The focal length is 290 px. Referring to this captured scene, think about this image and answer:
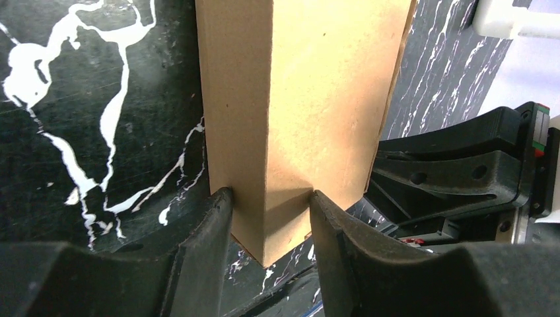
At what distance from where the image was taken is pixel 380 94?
6.05 inches

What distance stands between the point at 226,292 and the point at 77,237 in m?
0.131

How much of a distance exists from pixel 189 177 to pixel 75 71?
0.071 metres

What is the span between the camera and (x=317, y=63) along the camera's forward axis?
0.350ft

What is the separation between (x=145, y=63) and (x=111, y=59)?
0.013 meters

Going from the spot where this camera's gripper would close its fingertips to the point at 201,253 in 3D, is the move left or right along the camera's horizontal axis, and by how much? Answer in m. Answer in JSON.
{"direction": "left", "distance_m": 0.020}

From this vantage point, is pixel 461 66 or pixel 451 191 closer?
pixel 451 191

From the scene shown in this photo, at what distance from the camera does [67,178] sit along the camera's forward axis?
0.112m

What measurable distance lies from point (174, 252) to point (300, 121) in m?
0.069

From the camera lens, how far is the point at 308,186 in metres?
0.140

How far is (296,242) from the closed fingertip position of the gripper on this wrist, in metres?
0.031

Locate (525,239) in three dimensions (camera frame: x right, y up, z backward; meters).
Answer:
(0.116, -0.036, -0.131)

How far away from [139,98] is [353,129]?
10.3cm

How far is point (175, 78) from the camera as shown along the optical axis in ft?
0.413

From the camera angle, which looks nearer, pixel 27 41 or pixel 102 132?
pixel 27 41

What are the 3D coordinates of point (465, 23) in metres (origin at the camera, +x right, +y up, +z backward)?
(0.234, 0.169, -0.346)

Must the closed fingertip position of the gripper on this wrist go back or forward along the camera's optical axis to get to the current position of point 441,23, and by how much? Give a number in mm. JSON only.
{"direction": "forward", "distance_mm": 147}

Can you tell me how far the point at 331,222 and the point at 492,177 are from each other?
3.53 inches

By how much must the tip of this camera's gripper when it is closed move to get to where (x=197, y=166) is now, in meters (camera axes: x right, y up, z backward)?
(-0.039, 0.015, -0.005)

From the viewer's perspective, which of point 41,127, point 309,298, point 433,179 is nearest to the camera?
point 41,127

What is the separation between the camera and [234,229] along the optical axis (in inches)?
5.85

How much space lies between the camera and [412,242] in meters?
0.203

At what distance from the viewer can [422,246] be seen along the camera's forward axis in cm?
19.9

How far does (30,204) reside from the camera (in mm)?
107

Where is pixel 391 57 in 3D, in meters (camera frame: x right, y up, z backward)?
(0.060, 0.053, -0.145)

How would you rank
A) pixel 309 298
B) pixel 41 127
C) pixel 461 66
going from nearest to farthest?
pixel 41 127 < pixel 309 298 < pixel 461 66

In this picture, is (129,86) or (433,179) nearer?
(129,86)
